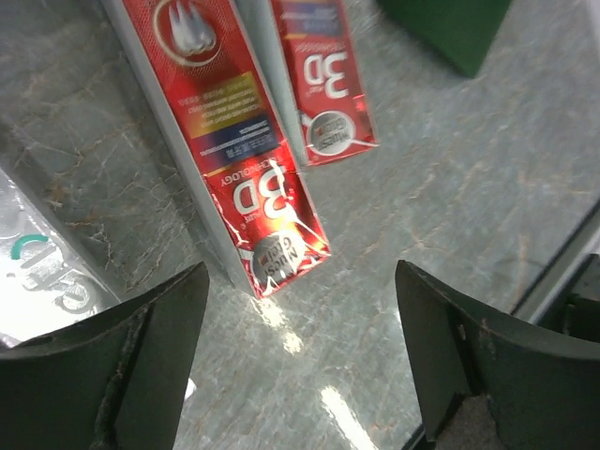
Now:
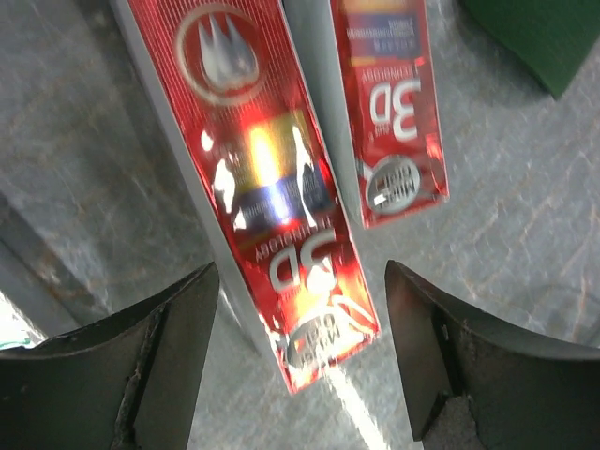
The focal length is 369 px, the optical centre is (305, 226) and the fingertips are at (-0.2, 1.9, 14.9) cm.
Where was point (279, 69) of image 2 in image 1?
[232, 42]
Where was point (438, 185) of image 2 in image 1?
[367, 134]
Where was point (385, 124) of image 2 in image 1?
[319, 85]
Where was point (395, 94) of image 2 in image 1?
[324, 62]
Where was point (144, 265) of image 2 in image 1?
[133, 204]
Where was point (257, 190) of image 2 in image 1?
[219, 132]
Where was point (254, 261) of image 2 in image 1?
[220, 187]
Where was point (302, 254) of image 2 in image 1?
[260, 185]
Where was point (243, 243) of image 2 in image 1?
[211, 172]
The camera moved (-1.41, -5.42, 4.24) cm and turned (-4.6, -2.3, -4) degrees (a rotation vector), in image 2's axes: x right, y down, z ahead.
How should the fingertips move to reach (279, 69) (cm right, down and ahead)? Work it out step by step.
In image 1: (232, 42)
Lens distortion: small
Without the rotation = (232, 42) rotated by (4.6, 2.3, 4) degrees = (259, 0)
Disparity in y = 0 − 69 = -69 px
Pixels from centre = 0 − 226 = -226 px
Depth = (focal length × move down − pixels from centre × move ahead) ÷ disparity = (369 × (-5.42) − (-226) × 4.24) ÷ (-69) = (-1999.98 − (-958.24)) ÷ (-69) = -1041.74 ÷ (-69) = 15.1 cm
Right of the camera = (x − centre x) × depth ÷ focal length = (279 − 305) × 15.1 ÷ 369 = -1.1 cm
Down from the camera = (y − centre y) × depth ÷ focal length = (69 − 226) × 15.1 ÷ 369 = -6.4 cm
From the fingertips = (right, down, depth) − fingertips = (-1.1, -6.4, 15.1) − (-0.2, 1.9, 14.9) = (-0.9, -8.3, 0.2) cm
Between the fingers? no
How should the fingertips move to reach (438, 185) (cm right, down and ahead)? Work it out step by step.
In image 1: (367, 134)
Lens distortion: small
Without the rotation = (367, 134) rotated by (4.6, 2.3, 4) degrees = (392, 106)
Disparity in y = 106 − 185 = -79 px
Pixels from centre = 106 − 226 = -120 px
Depth = (focal length × move down − pixels from centre × move ahead) ÷ disparity = (369 × (-5.42) − (-120) × 4.24) ÷ (-79) = (-1999.98 − (-508.8)) ÷ (-79) = -1491.18 ÷ (-79) = 18.9 cm
Right of the camera = (x − centre x) × depth ÷ focal length = (438 − 305) × 18.9 ÷ 369 = 6.8 cm
Down from the camera = (y − centre y) × depth ÷ focal length = (185 − 226) × 18.9 ÷ 369 = -2.1 cm
From the fingertips = (right, down, depth) − fingertips = (6.8, -2.1, 18.9) − (-0.2, 1.9, 14.9) = (7.0, -4.0, 4.0) cm
Between the fingers? no
